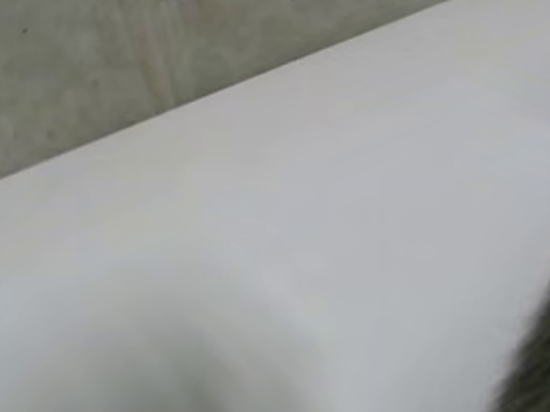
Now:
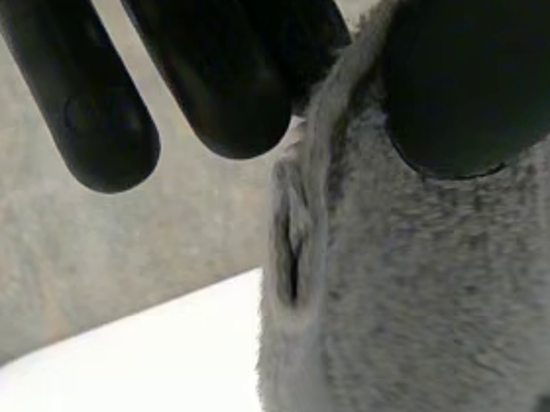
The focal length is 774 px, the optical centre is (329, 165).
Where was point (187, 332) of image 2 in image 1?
out of view
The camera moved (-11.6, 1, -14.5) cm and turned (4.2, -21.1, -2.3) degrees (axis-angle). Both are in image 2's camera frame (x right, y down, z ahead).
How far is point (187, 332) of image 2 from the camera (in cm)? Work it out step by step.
Match in image 1: out of view, so can't triangulate
Depth by eye ≈ 61.6 cm
